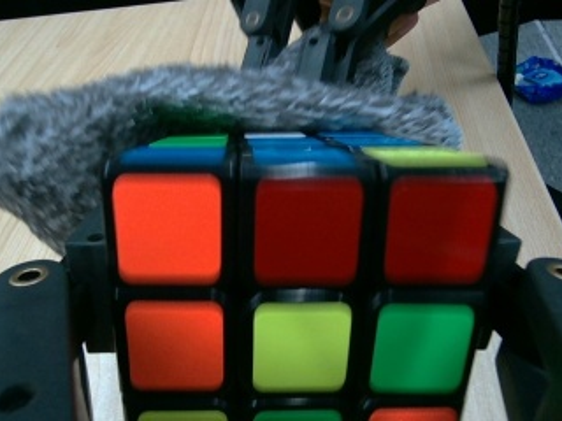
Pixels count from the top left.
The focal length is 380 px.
Q: Given 20 centimetres, is the point at 353,230 nearer the camera than that?
A) Yes B) No
A: A)
Q: From the viewpoint of this shot, is the puzzle cube @ 299,290 under 4 centimetres away?
A) Yes B) No
A: B)
Q: Check if the point at 420,235 is closer to camera than the point at 153,64.
A) No B) Yes
A: B)
Q: Find the distance between the point at 204,304 and the camera.
A) 3 centimetres B) 7 centimetres C) 2 centimetres D) 12 centimetres
A: B)
Q: Depth order question: does the point at 139,400 come after the point at 406,121 going away from the camera?
A) Yes B) No
A: B)
Q: Work out how far the point at 176,293 is from the camera's viewpoint.
A) 10 centimetres B) 6 centimetres C) 22 centimetres D) 14 centimetres
A: B)
